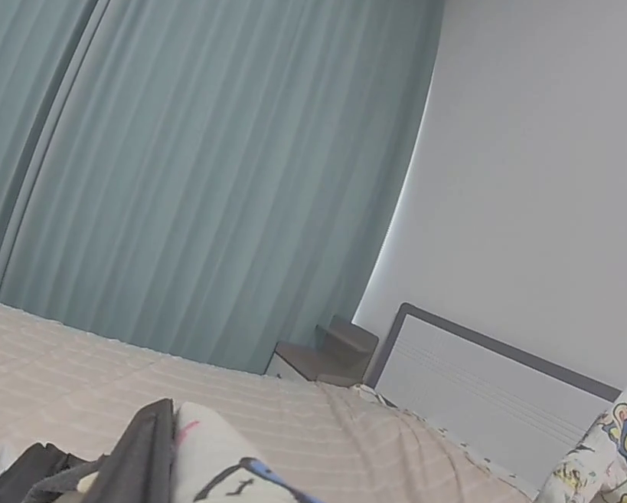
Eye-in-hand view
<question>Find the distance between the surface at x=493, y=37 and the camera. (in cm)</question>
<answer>188.6</answer>
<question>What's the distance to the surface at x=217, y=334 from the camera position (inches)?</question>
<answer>70.0</answer>
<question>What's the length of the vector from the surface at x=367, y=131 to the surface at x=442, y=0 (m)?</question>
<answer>1.058</answer>
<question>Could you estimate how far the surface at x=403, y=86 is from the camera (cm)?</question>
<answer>209.5</answer>
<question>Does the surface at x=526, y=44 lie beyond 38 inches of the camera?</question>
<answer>Yes</answer>
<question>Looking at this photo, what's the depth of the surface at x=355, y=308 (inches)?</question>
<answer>86.6</answer>
